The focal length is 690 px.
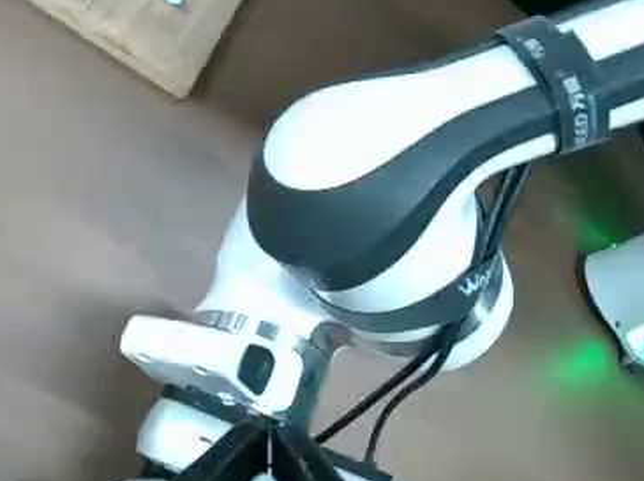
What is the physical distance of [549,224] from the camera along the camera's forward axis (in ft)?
2.892

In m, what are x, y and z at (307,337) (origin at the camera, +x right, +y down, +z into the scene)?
(-0.008, 0.051, 0.365)

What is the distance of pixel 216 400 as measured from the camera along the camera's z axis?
12.10 inches

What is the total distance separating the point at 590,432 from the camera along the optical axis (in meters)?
0.692

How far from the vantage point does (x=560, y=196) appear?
94.4cm

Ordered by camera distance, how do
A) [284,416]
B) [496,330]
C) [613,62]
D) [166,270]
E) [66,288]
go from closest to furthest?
[613,62]
[284,416]
[496,330]
[66,288]
[166,270]

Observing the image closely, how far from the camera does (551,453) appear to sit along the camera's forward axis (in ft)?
2.093

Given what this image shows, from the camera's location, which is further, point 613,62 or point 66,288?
point 66,288

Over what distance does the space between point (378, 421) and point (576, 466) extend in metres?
0.245

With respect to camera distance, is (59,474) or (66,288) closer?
(59,474)

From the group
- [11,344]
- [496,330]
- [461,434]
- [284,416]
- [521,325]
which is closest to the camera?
[284,416]

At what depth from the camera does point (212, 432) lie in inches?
11.47

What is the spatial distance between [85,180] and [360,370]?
26.0 cm

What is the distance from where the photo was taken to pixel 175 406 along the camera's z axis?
0.294 metres

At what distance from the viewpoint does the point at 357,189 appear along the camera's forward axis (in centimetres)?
28.0

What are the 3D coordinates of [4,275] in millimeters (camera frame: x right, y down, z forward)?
(-199, 22, 423)

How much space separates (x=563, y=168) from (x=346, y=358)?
59.4cm

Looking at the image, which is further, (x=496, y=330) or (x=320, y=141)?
(x=496, y=330)

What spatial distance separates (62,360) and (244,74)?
1.178 feet

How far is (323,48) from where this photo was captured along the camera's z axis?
30.96 inches

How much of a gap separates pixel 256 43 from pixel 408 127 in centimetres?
47.2

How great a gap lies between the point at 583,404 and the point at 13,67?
2.036 feet

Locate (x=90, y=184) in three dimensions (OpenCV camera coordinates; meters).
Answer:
(-0.170, -0.042, 0.498)
